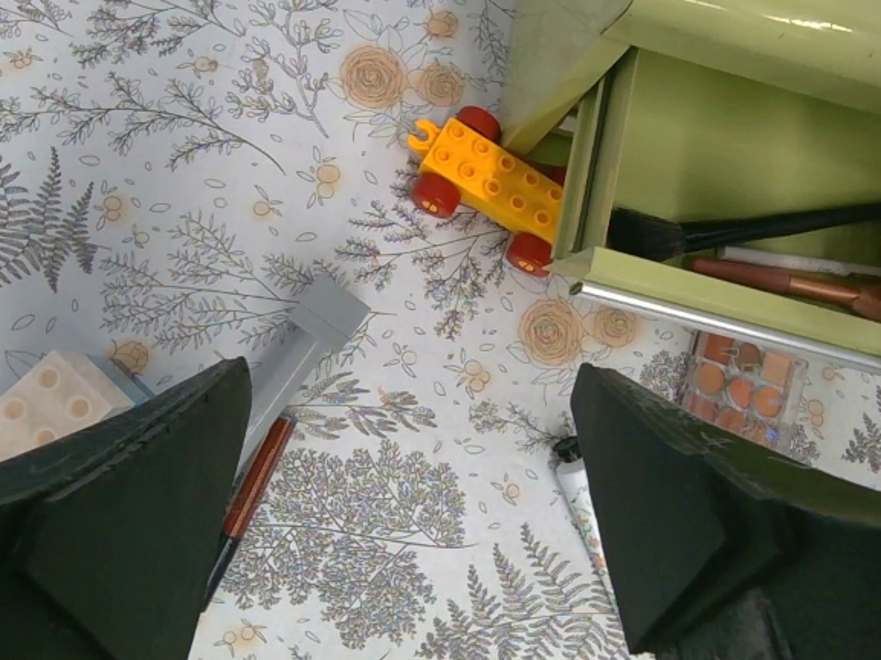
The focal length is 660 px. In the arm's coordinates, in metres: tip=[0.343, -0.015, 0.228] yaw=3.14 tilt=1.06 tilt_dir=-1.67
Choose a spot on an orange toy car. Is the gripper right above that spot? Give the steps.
Orange toy car: pixel (471, 171)
Spot straight below the gripper: (343, 403)
Error right in the picture: about 0.064 m
Error up in the picture: about 0.123 m
Picture right, in the arm's axes = (cos(yaw), sin(yaw)) = (cos(3.14), sin(3.14)) = (-1.000, 0.002)
Picture up, in the arm's axes = (-sin(yaw), cos(yaw)) = (-0.002, -1.000)
Move = error right * picture right + error up * picture up = 0.064 * (-1.000, 0.002) + 0.123 * (-0.002, -1.000) = (-0.064, -0.123) m
Target = tip + move = (0.343, -0.015) + (-0.064, -0.123) = (0.279, -0.138) m
Distance to move = sqrt((-0.064)^2 + (-0.123)^2) = 0.139 m
Lined up (within 0.02 m)? 0.139 >= 0.02, so no
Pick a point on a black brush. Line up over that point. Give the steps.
Black brush: pixel (651, 239)
Spot straight below the gripper: (343, 403)
Error right in the picture: about 0.133 m
Error up in the picture: about 0.073 m
Picture right, in the arm's axes = (cos(yaw), sin(yaw)) = (cos(3.14), sin(3.14)) = (-1.000, 0.002)
Picture up, in the arm's axes = (-sin(yaw), cos(yaw)) = (-0.002, -1.000)
Move = error right * picture right + error up * picture up = 0.133 * (-1.000, 0.002) + 0.073 * (-0.002, -1.000) = (-0.133, -0.073) m
Target = tip + move = (0.343, -0.015) + (-0.133, -0.073) = (0.210, -0.088) m
Distance to move = sqrt((-0.133)^2 + (-0.073)^2) = 0.152 m
Lined up already (within 0.02 m)? 0.152 >= 0.02, so no
